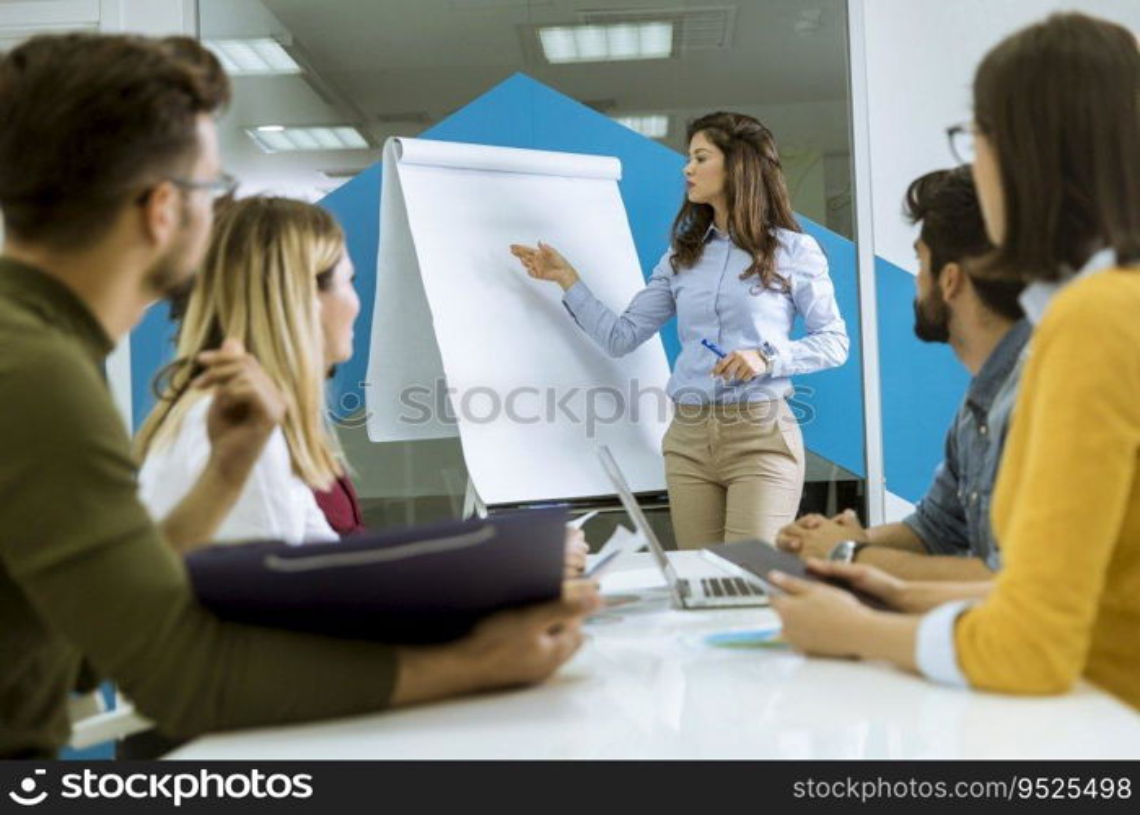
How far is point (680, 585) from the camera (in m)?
1.778
